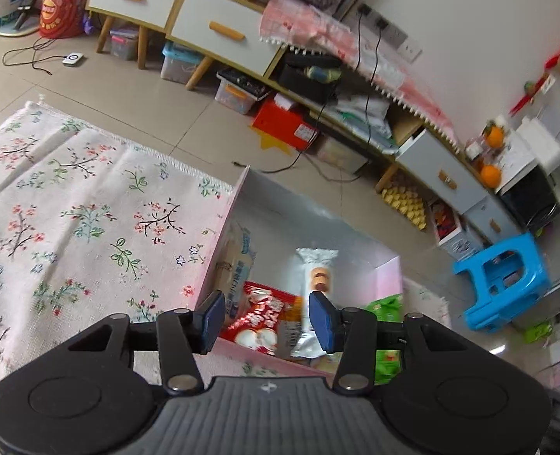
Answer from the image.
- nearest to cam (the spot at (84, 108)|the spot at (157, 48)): spot at (84, 108)
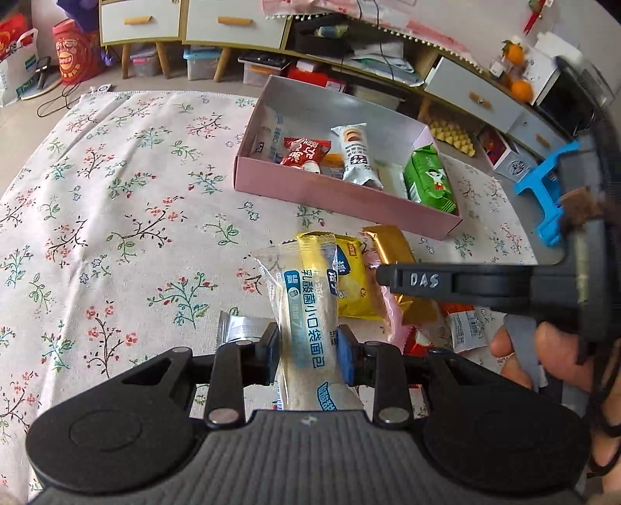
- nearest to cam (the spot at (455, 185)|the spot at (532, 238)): spot at (455, 185)
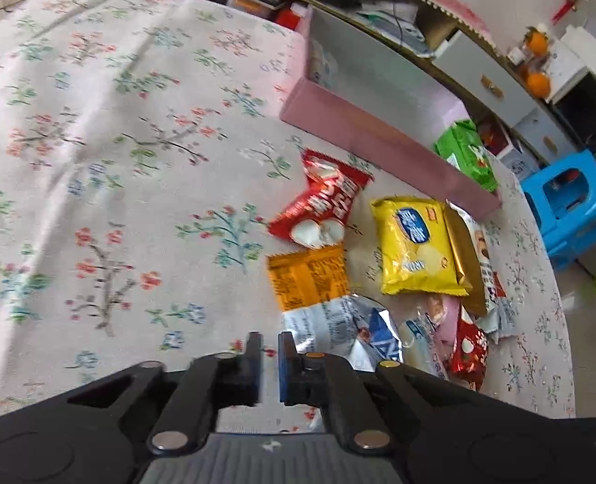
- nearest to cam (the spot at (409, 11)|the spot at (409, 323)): spot at (409, 323)
